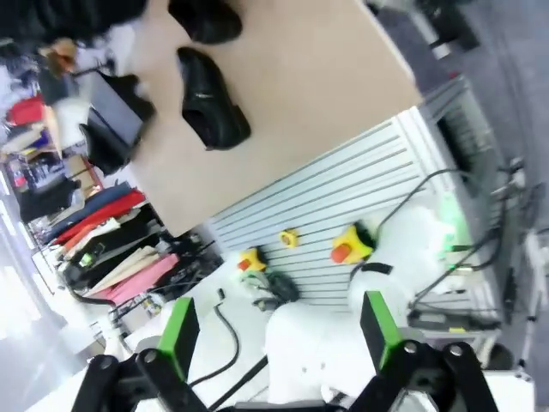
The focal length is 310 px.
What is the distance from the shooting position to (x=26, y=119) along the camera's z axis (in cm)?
330.0

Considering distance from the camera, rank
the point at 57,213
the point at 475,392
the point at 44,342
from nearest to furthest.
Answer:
the point at 475,392, the point at 57,213, the point at 44,342

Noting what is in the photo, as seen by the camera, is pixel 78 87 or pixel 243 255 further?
pixel 78 87

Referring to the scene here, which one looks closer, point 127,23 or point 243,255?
point 127,23

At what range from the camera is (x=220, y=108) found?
60.6 centimetres

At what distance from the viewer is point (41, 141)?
13.243 feet

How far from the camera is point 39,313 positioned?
4444 millimetres

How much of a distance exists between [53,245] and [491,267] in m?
2.300

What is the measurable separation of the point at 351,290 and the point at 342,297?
1.524ft

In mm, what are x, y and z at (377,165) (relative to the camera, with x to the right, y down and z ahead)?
(221, -103, 645)

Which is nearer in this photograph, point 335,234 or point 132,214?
point 335,234

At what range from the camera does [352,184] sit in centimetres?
72.2

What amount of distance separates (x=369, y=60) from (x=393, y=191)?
32.5 cm

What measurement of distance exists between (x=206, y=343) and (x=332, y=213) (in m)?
0.920

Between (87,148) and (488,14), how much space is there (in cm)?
163.5

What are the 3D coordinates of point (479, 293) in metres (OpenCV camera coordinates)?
(0.465, 0.185, 0.591)

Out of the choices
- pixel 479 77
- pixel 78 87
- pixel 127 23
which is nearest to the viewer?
pixel 127 23

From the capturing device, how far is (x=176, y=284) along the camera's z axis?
377.3cm

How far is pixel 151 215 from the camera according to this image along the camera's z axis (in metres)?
2.186

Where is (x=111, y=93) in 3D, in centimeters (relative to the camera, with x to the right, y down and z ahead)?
(-51.1, -36.9, 82.7)

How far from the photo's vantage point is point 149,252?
2104 mm

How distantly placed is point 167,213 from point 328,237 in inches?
27.84

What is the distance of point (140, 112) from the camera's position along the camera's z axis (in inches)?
33.46
